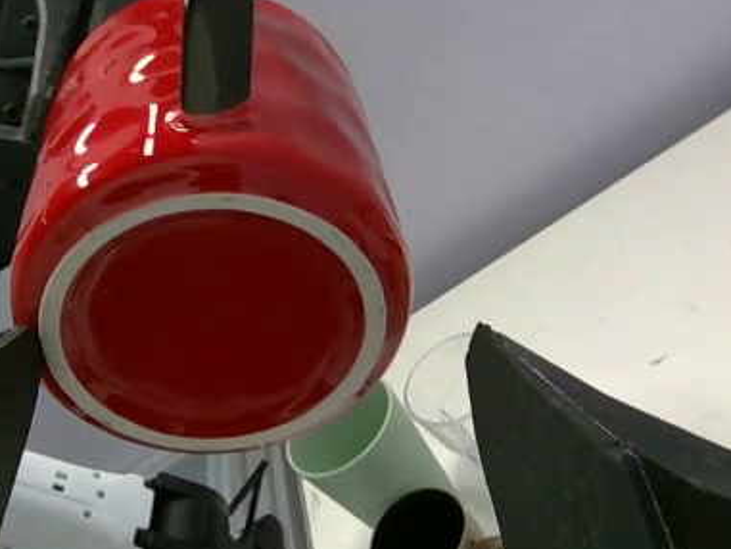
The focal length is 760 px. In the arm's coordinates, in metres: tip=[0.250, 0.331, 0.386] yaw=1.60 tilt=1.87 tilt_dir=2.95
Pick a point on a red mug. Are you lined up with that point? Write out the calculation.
Red mug: at (212, 265)
Where the gripper would land if it went straight down: (248, 344)
Gap right in the image ~ 0.003 m
Gap up in the image ~ 0.004 m
Image right, in the arm's axes = (cos(yaw), sin(yaw)) = (cos(1.60), sin(1.60)) = (-0.029, 1.000)
Image up, in the arm's axes = (-sin(yaw), cos(yaw)) = (-1.000, -0.029)
Move = gap right * image right + gap up * image up = 0.003 * (-0.029, 1.000) + 0.004 * (-1.000, -0.029) = (-0.004, 0.003) m
Goal = tip + move = (0.250, 0.331) + (-0.004, 0.003) = (0.246, 0.334) m
Distance to move = sqrt((-0.004)**2 + 0.003**2) = 0.005 m
Lined up (within 0.02 m)? 0.005 < 0.02, so yes
